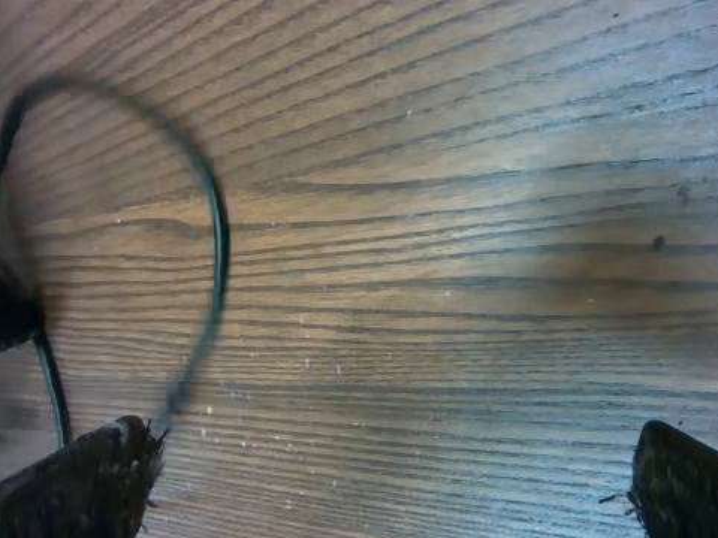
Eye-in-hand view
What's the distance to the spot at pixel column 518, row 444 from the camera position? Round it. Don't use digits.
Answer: fourteen centimetres
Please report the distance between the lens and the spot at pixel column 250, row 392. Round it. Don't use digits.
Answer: nineteen centimetres
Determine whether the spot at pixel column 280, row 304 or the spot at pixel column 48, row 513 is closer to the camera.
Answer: the spot at pixel column 48, row 513
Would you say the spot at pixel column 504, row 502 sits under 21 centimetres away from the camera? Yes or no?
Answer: yes
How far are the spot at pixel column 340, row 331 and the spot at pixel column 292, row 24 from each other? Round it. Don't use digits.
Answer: ten centimetres
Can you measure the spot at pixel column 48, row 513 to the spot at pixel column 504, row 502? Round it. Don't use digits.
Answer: twelve centimetres
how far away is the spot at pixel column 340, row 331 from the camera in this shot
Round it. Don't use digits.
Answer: seventeen centimetres
